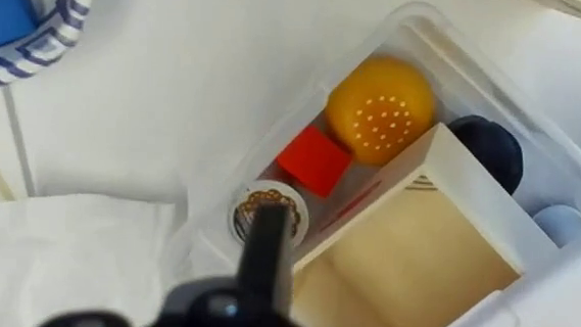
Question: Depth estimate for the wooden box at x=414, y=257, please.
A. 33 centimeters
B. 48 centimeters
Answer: B

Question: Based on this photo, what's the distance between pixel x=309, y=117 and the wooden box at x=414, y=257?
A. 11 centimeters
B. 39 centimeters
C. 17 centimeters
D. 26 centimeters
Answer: A

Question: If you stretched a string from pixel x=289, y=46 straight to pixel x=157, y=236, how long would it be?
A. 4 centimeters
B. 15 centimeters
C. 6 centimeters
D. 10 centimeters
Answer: B

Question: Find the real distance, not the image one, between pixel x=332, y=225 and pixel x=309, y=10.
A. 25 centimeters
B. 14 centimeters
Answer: B

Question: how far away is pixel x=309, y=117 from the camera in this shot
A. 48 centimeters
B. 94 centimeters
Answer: A

